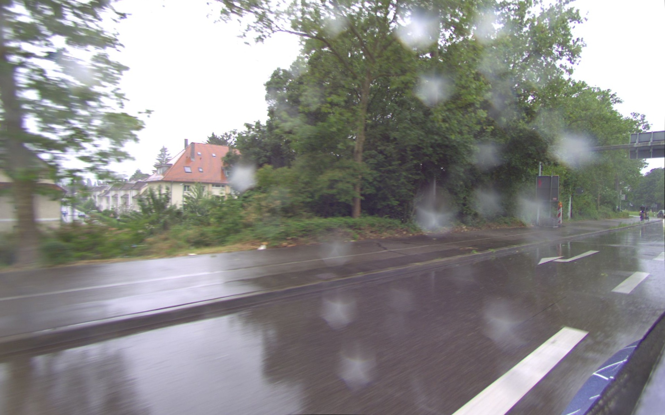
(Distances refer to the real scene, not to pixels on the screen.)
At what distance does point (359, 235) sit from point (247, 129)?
12879mm

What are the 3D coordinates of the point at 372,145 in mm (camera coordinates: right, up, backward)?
(1909, 2379, -14705)

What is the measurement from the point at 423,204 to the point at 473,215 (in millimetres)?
3011

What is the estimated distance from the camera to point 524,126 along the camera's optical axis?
16.8 m

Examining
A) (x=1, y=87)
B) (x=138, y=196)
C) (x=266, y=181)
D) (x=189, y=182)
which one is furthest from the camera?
(x=189, y=182)

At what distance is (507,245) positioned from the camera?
11677mm

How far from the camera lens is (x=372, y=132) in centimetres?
1516

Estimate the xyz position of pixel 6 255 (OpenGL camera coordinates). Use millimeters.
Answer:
(-7167, -1117, -7670)

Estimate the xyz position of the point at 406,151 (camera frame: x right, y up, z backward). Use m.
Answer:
(3.21, 2.04, -14.12)

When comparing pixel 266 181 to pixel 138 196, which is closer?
pixel 266 181

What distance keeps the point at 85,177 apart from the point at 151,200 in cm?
1891

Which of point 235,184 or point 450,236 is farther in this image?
point 235,184

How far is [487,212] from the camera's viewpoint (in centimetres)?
1981

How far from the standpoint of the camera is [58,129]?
724 cm

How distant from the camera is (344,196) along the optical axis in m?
11.9

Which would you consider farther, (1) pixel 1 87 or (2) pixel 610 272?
(2) pixel 610 272

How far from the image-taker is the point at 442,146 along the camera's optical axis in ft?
45.3

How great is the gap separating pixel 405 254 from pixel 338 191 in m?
3.86

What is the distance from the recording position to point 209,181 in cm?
5260

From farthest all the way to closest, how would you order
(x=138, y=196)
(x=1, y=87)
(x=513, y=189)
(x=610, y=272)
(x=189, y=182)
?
1. (x=189, y=182)
2. (x=138, y=196)
3. (x=513, y=189)
4. (x=610, y=272)
5. (x=1, y=87)

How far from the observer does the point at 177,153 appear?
187 ft

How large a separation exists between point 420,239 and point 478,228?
6847 mm

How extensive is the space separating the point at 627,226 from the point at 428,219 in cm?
1968
